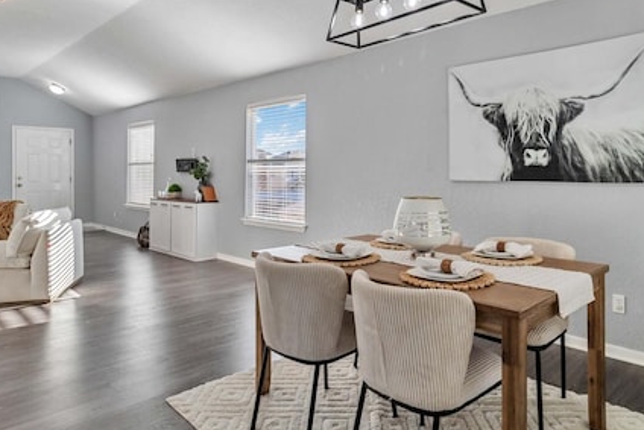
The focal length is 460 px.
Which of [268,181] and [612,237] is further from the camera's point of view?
[268,181]

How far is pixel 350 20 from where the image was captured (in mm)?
4112

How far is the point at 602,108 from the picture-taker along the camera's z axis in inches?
112

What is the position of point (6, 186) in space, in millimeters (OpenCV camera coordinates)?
(-5762, -568, 9180)

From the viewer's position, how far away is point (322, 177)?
5.10 m

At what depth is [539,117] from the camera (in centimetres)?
315

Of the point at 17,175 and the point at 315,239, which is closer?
the point at 315,239

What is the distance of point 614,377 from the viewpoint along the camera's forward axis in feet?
8.84

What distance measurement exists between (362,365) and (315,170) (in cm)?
354

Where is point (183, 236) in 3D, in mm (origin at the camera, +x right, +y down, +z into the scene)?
(-1939, 284, 6849)

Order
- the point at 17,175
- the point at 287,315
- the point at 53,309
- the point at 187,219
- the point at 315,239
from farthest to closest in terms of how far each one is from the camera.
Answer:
the point at 17,175 > the point at 187,219 > the point at 315,239 > the point at 53,309 > the point at 287,315

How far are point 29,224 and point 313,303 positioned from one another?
3504 mm

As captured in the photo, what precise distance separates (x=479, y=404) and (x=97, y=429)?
1.90m

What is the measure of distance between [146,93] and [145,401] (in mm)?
6187

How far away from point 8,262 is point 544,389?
176 inches

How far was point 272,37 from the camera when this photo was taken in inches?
188

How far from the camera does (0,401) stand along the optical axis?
271 cm

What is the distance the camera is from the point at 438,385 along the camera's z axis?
1577 millimetres

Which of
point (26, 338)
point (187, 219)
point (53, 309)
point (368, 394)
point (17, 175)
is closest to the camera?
point (368, 394)

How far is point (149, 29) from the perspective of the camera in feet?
18.3

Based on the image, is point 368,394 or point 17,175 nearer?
point 368,394

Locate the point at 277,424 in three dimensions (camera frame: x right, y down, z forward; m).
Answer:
(-0.20, 1.01, 2.35)

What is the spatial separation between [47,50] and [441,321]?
303 inches
